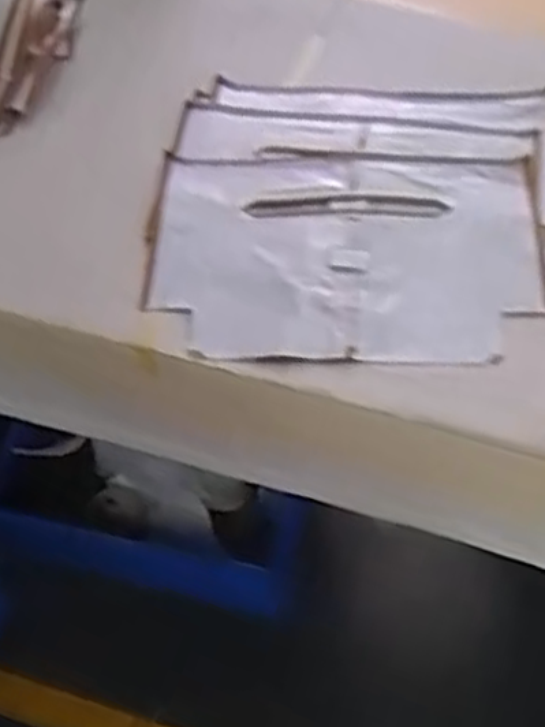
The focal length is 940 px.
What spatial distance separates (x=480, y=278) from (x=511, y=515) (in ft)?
0.667

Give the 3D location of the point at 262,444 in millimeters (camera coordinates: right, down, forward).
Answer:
(-8, 72, 834)

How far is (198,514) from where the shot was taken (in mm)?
1441

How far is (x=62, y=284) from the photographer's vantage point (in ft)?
2.772

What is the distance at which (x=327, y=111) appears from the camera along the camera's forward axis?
0.936 m

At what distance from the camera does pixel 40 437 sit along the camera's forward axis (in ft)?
4.558

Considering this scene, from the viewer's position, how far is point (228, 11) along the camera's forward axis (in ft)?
3.673

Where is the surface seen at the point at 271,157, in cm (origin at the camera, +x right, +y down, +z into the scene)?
(0.0, -18.8, 91.3)

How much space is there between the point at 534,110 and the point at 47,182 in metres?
0.465

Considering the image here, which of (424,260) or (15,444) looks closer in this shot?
(424,260)

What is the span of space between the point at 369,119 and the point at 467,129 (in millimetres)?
94

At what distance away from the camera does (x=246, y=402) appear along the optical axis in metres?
0.796

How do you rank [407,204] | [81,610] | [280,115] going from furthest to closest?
[81,610] → [280,115] → [407,204]

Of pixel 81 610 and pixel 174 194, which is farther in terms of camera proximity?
pixel 81 610

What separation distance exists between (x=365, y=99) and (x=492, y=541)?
0.447 meters

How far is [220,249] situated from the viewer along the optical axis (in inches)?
33.16

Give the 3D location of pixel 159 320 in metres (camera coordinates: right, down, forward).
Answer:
(-0.092, -0.033, 0.798)

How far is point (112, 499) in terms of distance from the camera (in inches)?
57.37

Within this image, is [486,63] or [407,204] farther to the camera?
[486,63]

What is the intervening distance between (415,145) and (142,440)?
375 mm

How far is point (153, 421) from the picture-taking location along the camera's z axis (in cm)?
86.8

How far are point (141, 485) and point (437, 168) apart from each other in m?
0.758

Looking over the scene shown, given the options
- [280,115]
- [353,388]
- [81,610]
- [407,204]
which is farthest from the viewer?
[81,610]
